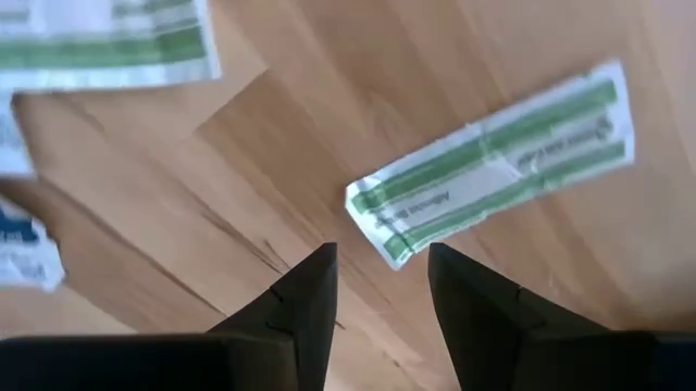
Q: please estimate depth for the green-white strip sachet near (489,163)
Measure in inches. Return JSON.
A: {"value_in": 4.5}
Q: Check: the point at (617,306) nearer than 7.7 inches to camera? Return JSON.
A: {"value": true}
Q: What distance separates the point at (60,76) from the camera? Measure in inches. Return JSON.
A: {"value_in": 4.0}
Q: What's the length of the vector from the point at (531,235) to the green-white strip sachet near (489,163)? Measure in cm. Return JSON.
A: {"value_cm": 3.7}
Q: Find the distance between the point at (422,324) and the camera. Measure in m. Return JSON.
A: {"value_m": 0.155}
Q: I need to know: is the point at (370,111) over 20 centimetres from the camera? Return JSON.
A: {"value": false}
